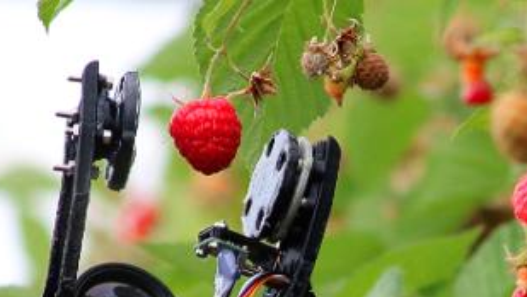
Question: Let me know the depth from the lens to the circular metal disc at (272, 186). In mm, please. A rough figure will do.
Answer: 845

